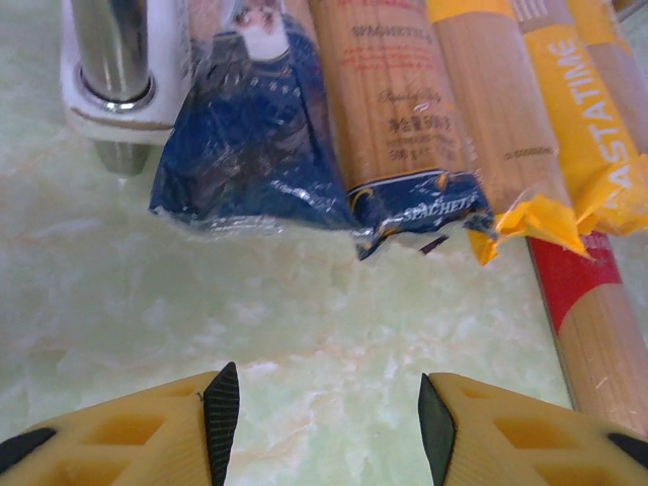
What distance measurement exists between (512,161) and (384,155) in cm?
7.9

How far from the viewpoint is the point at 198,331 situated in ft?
0.69

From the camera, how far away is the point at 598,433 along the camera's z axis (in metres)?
0.06

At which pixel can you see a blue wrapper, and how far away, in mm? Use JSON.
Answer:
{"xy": [254, 152], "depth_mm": 144}

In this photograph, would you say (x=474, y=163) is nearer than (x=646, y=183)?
Yes

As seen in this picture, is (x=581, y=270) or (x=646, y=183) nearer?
(x=646, y=183)

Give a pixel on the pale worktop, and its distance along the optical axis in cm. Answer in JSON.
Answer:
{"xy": [304, 324], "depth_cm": 23.6}

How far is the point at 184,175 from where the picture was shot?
145 mm

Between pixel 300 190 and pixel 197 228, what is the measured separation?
0.04 meters

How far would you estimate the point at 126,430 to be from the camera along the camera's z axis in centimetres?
7.0

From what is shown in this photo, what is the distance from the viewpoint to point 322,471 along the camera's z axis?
213mm

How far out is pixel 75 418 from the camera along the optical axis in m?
0.07

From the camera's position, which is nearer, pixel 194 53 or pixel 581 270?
pixel 194 53

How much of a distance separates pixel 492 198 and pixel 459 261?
10.6 centimetres

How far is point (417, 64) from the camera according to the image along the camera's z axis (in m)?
0.20

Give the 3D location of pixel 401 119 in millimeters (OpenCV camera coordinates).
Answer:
(36, -57, 185)

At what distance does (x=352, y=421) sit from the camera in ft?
0.75

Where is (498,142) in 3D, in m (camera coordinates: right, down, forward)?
(0.094, -0.054, 0.214)

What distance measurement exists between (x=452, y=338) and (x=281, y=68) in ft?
0.68
